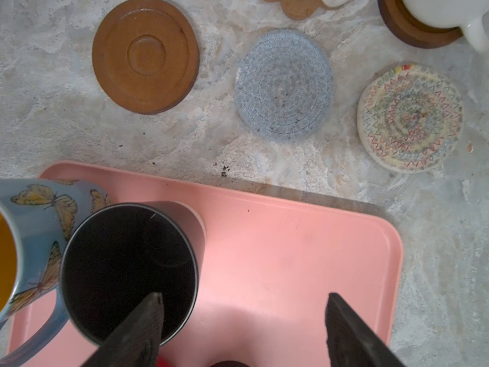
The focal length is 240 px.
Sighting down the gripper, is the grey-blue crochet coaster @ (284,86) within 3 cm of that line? No.
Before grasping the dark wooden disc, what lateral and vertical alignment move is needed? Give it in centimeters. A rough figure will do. Approximately 16 cm to the right and 11 cm up.
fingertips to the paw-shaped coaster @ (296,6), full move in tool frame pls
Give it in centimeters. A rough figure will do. 6 cm to the right, 12 cm up and 23 cm forward from the fingertips.
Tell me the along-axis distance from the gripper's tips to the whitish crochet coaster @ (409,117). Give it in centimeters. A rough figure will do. Approx. 18 cm.
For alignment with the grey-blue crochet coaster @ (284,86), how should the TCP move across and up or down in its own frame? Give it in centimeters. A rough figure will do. To center the grey-blue crochet coaster @ (284,86) on the tool axis, the gripper moves 5 cm to the right and 5 cm up.
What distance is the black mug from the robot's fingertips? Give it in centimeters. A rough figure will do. 15 cm in a straight line.
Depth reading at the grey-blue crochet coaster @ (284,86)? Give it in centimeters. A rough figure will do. Approximately 25 cm.
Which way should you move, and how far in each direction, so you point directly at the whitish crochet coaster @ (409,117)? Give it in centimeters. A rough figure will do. 18 cm to the right and 2 cm up in the gripper frame.
